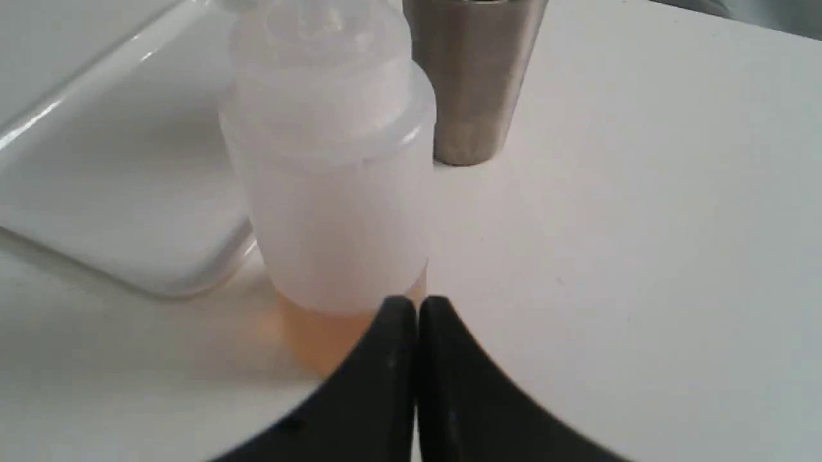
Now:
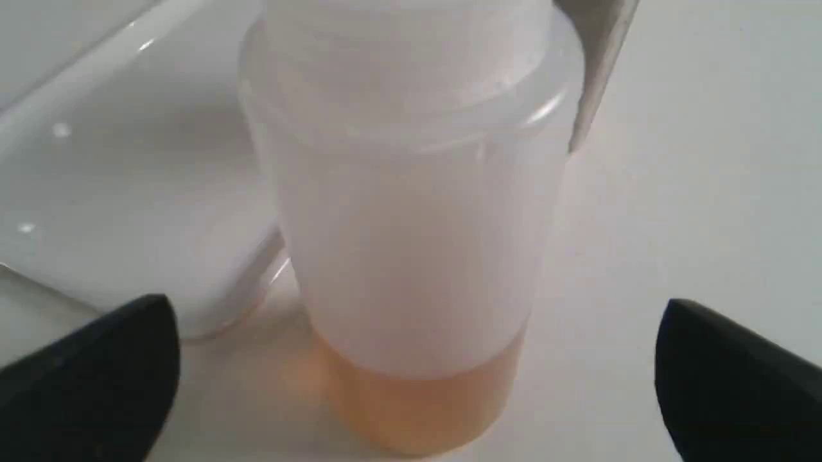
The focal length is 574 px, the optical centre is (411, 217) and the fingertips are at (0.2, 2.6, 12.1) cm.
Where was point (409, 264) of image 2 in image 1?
[326, 235]
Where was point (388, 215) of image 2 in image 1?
[311, 205]
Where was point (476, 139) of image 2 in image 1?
[362, 159]
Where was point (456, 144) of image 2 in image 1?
[350, 163]
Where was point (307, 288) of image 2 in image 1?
[267, 258]
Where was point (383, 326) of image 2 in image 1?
[313, 276]
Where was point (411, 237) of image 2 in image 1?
[326, 219]
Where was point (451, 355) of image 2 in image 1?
[360, 296]
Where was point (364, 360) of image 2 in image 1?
[304, 302]
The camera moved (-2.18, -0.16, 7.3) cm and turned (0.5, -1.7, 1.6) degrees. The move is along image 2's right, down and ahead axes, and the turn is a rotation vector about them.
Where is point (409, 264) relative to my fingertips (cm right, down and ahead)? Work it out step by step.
In image 1: (326, 235)
Lens distortion: small
Corrected for the turn = (326, 235) rotated by (-0.5, 1.7, -1.6) degrees = (344, 242)
Disparity in x = 344 − 409 = -65 px
Pixels from centre = 344 − 411 = -67 px
Depth = (focal length × move right − pixels from centre × move ahead) ÷ disparity = (574 × (-2.18) − (-67) × 7.3) ÷ (-65) = (-1251.32 − (-489.1)) ÷ (-65) = -762.22 ÷ (-65) = 11.7 cm
Right of the camera = (x − centre x) × depth ÷ focal length = (409 − 411) × 11.7 ÷ 574 = 0.0 cm
Down from the camera = (y − centre y) × depth ÷ focal length = (264 − 217) × 11.7 ÷ 574 = 1.0 cm
From the fingertips = (right, down, depth) − fingertips = (0.0, 1.0, 11.7) − (0.2, 2.6, 12.1) = (-0.2, -1.6, -0.4) cm
If I closed now, would that point be between the fingertips? maybe
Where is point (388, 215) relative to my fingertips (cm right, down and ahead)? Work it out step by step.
In image 1: (311, 205)
Lens distortion: small
Corrected for the turn = (311, 205) rotated by (-0.5, 1.7, -1.6) degrees = (328, 213)
Disparity in x = 328 − 388 = -60 px
Pixels from centre = 328 − 411 = -83 px
Depth = (focal length × move right − pixels from centre × move ahead) ÷ disparity = (574 × (-2.18) − (-83) × 7.3) ÷ (-60) = (-1251.32 − (-605.9)) ÷ (-60) = -645.42 ÷ (-60) = 10.8 cm
Right of the camera = (x − centre x) × depth ÷ focal length = (388 − 411) × 10.8 ÷ 574 = -0.4 cm
Down from the camera = (y − centre y) × depth ÷ focal length = (215 − 217) × 10.8 ÷ 574 = 0.0 cm
From the fingertips = (right, down, depth) − fingertips = (-0.4, 0.0, 10.8) − (0.2, 2.6, 12.1) = (-0.6, -2.6, -1.3) cm
If I closed now, would that point be between the fingertips? no
